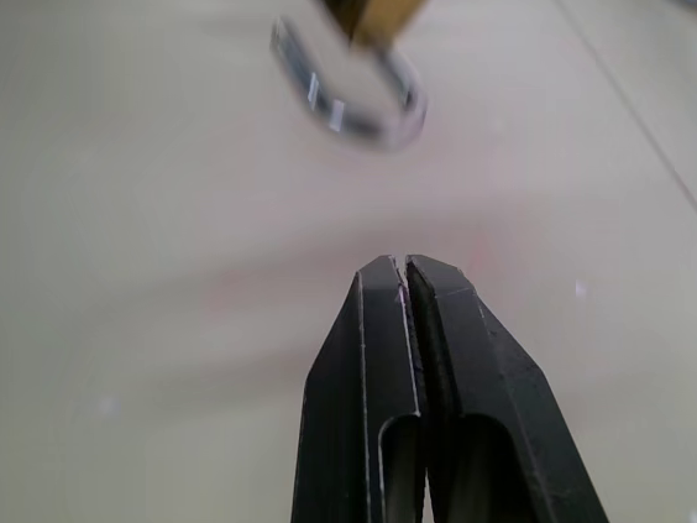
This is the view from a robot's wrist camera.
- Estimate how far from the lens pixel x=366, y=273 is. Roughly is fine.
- Roughly 8 centimetres.
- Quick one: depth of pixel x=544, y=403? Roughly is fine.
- Roughly 6 centimetres.
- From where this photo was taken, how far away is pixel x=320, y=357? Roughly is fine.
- Roughly 7 centimetres.
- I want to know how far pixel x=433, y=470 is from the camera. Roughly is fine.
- Roughly 7 centimetres.
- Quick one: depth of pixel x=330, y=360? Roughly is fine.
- Roughly 7 centimetres.
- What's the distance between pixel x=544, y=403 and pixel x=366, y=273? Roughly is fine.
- Roughly 4 centimetres.
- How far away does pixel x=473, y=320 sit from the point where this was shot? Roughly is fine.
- Roughly 7 centimetres.
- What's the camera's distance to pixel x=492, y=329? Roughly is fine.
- Roughly 7 centimetres.
